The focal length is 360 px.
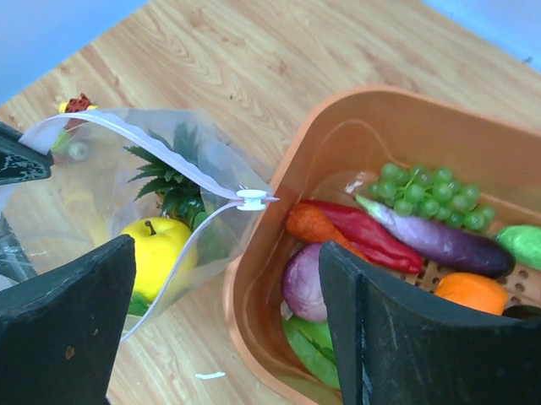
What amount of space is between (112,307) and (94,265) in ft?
0.067

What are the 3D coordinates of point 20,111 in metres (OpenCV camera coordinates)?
(-0.413, -0.151, 0.563)

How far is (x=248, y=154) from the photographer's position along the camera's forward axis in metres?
0.509

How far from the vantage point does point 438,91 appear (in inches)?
20.78

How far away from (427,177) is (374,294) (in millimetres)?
331

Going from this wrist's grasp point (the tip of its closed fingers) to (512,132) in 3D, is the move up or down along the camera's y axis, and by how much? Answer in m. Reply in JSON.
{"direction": "up", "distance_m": 0.077}

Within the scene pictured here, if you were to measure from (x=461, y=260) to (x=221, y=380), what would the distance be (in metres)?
0.289

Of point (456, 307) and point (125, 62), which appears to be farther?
point (125, 62)

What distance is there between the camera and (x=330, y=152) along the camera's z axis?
0.404 m

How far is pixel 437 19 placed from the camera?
1.884 ft

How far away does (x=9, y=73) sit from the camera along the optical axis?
1.950ft

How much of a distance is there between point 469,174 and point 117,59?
54.7 centimetres

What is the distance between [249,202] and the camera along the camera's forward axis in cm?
19.9

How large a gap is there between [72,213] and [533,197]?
16.58 inches

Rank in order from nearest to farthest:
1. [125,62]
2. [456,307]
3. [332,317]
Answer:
[456,307], [332,317], [125,62]

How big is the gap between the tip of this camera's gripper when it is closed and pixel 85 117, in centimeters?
10.0

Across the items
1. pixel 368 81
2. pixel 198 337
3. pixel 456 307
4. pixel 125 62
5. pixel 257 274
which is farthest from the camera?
pixel 125 62

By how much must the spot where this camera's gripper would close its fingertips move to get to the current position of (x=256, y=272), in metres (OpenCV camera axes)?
(0.005, 0.045, 0.178)

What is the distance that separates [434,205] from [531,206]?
3.86 inches

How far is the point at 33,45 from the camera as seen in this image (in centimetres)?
59.3

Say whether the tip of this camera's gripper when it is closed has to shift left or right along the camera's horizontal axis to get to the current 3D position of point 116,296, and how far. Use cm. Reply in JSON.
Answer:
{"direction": "left", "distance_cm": 3.5}

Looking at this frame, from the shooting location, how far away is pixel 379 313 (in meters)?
0.084

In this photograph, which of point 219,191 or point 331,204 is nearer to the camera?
point 219,191

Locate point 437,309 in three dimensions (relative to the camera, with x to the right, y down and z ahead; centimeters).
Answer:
(3.4, 2.2, 7.7)

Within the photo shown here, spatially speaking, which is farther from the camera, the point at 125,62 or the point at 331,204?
the point at 125,62

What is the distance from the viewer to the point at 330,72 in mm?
551

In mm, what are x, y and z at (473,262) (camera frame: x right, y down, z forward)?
(204, 61, 381)
